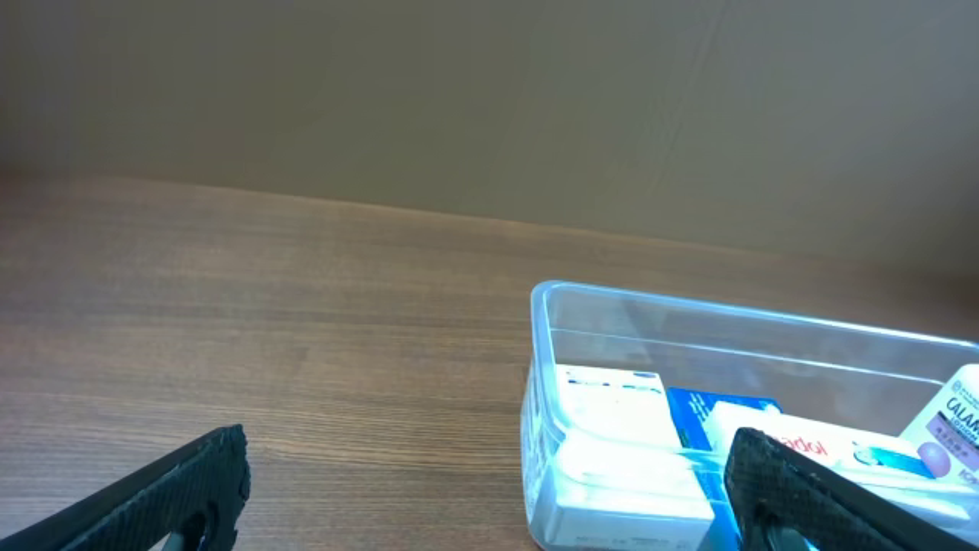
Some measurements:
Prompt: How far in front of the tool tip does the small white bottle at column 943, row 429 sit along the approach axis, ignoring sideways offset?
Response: 16.1 cm

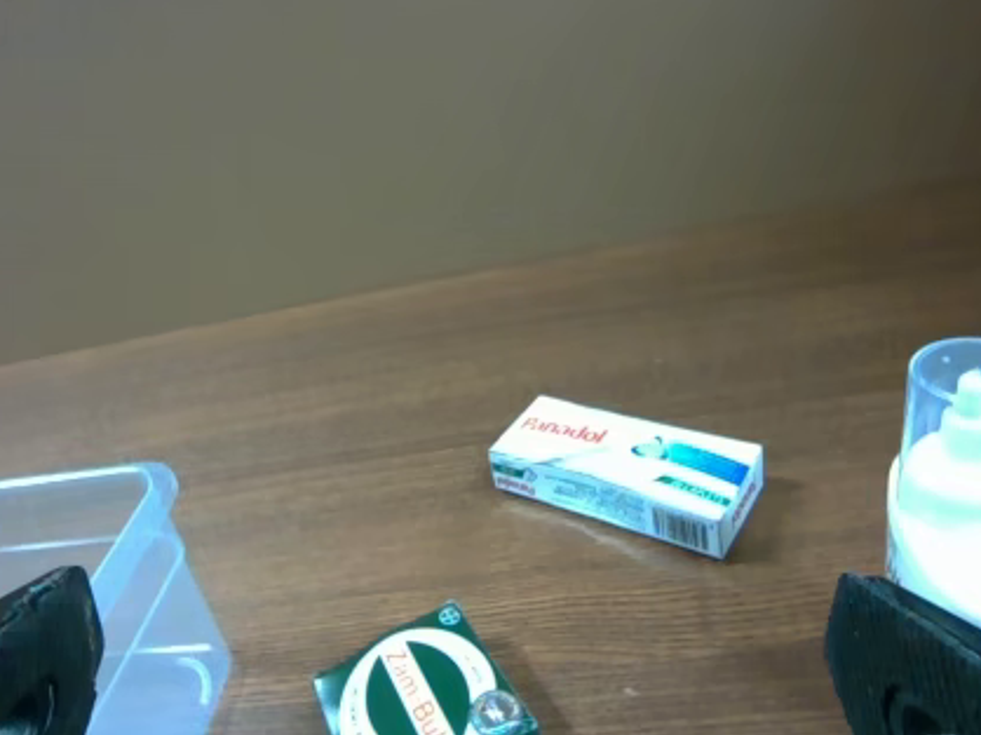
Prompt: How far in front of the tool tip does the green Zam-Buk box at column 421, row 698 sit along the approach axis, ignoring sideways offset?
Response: 11.3 cm

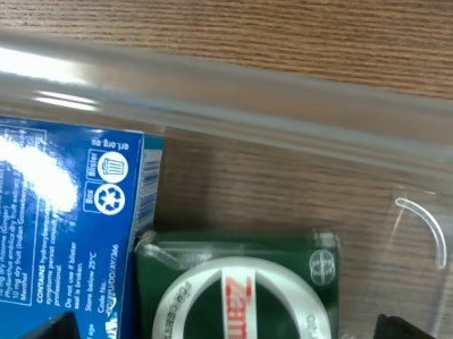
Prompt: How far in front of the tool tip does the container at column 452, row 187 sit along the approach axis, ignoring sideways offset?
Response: 5.3 cm

